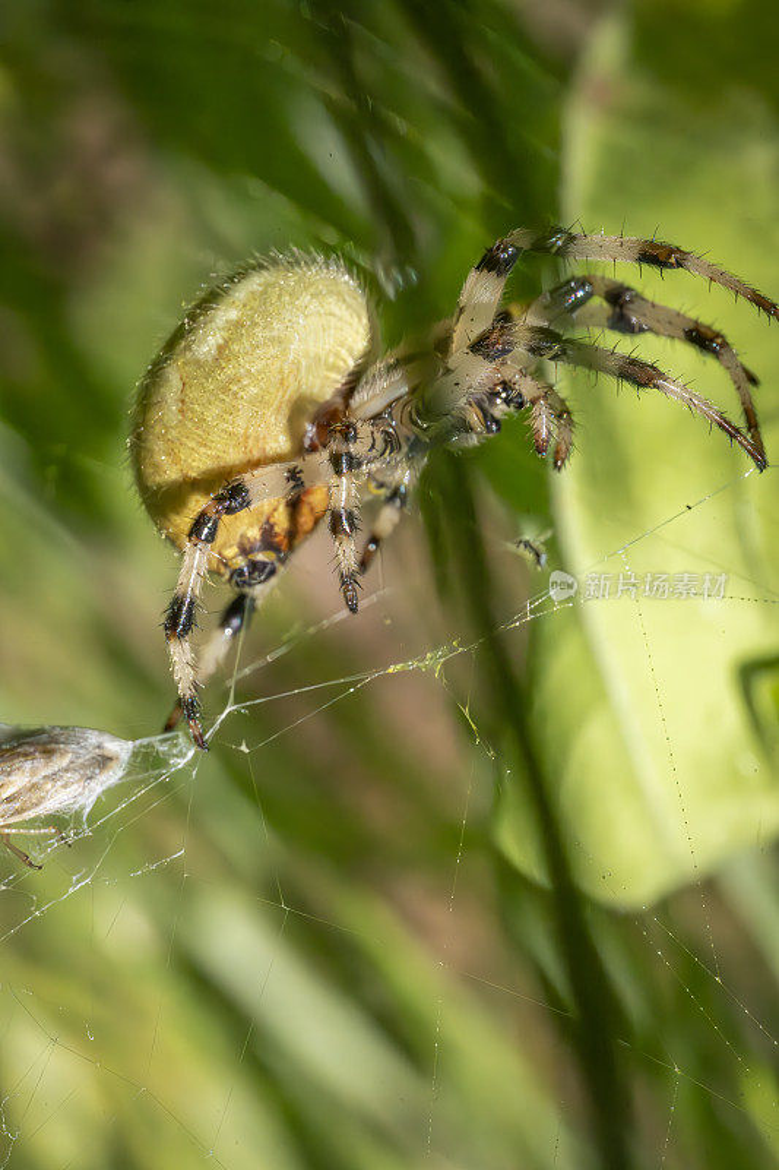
How far into the scene is the spider at x=371, y=413, counting from the camera?
In this image, the depth of the spider at x=371, y=413 is roughly 2.2 inches.
What is the true 3D distance from the spider at x=371, y=413 to point x=35, y=246?
The estimated distance from point x=35, y=246 to the spider at x=371, y=413 is 1.0 inches.
Camera-to-point x=60, y=872 range?
The distance between the lens and point x=60, y=872 is 2.2 inches.
Checking: how far is point x=433, y=538 from my camera right now?
The camera sees point x=433, y=538 at a depth of 2.1 inches.
What depth does the camera see point x=411, y=851 at?
Along the camera's viewing axis, point x=411, y=851 is 2.3 inches out.
